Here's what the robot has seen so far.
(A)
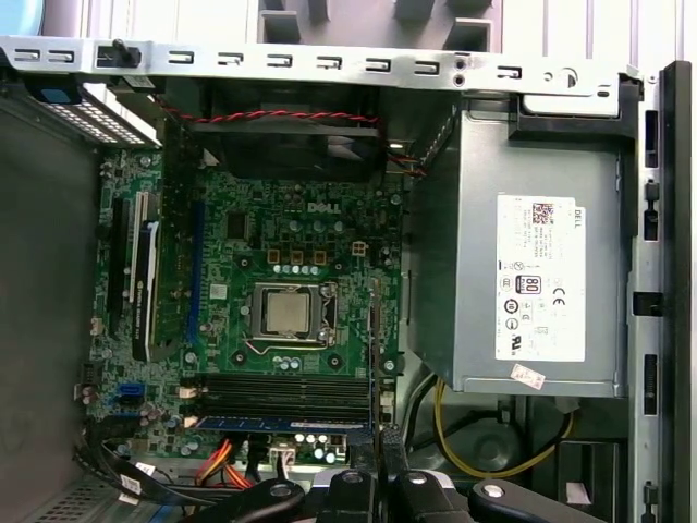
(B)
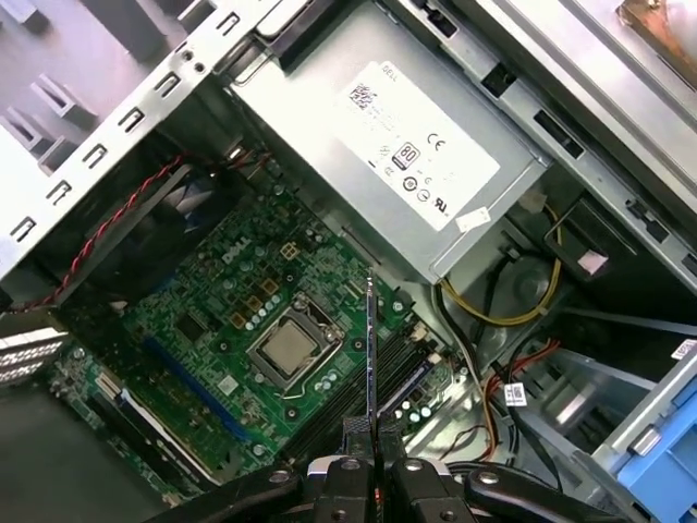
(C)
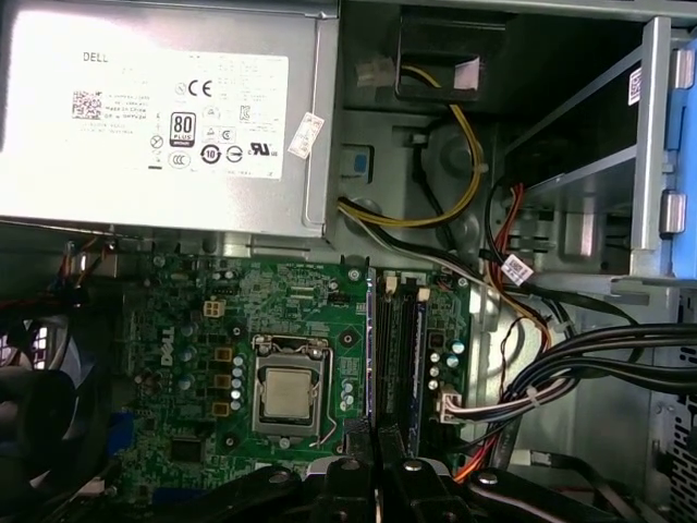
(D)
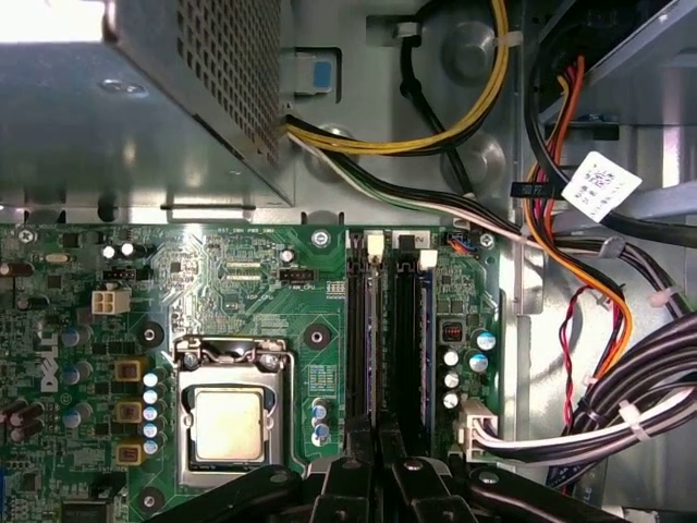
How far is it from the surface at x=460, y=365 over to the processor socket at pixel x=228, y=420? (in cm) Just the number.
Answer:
10.2
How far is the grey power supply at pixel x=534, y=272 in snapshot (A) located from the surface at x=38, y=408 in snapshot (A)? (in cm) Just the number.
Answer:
32.3
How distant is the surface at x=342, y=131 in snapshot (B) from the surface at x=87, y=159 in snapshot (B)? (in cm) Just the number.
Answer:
11.2
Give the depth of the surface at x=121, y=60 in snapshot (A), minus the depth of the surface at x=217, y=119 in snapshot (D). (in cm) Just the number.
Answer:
10.2
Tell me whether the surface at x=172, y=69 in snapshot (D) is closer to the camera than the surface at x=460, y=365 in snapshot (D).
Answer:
yes
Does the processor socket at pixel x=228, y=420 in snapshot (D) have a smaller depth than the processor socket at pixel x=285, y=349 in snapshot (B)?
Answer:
yes
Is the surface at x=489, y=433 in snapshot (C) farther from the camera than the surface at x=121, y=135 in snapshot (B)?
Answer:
yes
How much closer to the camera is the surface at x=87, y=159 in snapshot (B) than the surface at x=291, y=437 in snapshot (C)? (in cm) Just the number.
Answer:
10.3
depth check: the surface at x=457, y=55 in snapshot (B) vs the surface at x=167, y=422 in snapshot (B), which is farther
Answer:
surface at x=167, y=422 in snapshot (B)
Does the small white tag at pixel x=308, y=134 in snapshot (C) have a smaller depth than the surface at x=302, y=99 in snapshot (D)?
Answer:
yes
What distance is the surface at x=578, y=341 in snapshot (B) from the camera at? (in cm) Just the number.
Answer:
28.8
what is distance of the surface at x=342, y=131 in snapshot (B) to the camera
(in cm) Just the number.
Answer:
20.1
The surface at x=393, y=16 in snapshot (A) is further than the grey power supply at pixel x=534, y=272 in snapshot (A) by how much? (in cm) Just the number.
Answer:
16.5
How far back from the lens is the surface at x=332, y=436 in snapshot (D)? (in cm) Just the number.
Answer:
19.0
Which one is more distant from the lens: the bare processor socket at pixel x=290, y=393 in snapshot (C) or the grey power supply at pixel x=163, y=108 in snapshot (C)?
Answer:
bare processor socket
